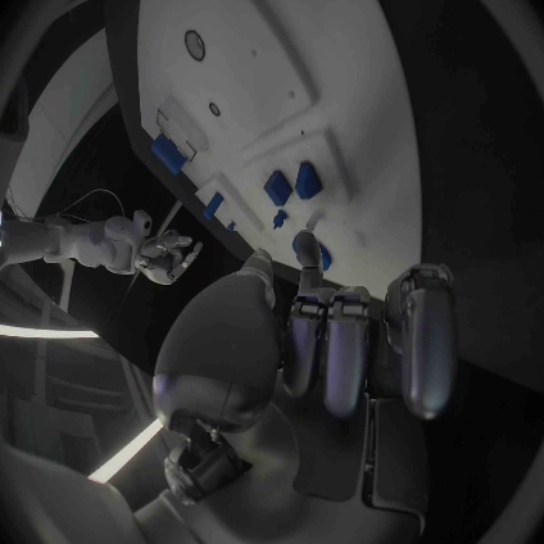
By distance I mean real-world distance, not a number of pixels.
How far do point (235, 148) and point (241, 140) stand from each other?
18 millimetres

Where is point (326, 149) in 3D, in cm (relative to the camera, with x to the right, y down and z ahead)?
(3.7, -6.7, 10.4)

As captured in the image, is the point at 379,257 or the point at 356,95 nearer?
the point at 356,95

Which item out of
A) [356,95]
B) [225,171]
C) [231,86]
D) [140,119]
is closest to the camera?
[356,95]

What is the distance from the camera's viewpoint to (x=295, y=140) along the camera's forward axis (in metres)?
0.12

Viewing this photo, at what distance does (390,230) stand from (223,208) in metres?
0.28

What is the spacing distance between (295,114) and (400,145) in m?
0.07

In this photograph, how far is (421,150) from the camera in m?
0.07

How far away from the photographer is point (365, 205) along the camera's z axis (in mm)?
131

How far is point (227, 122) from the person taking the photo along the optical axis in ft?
0.46

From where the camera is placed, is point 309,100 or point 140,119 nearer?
point 309,100

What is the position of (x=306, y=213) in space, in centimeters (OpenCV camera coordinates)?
(3.9, -5.4, 19.6)

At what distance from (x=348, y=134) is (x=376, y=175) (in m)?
0.03

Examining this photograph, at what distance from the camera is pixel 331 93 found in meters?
0.08

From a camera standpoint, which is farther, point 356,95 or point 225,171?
point 225,171

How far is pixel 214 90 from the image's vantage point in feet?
0.38

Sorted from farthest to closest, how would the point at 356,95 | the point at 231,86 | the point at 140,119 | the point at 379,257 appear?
the point at 140,119 → the point at 379,257 → the point at 231,86 → the point at 356,95

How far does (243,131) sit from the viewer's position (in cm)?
13.9

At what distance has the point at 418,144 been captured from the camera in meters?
0.07

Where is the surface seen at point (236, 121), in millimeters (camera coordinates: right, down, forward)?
(-32, -107, 132)

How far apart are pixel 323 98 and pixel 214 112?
107 mm

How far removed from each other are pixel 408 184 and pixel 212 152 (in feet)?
0.75

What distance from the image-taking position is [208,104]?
0.13m
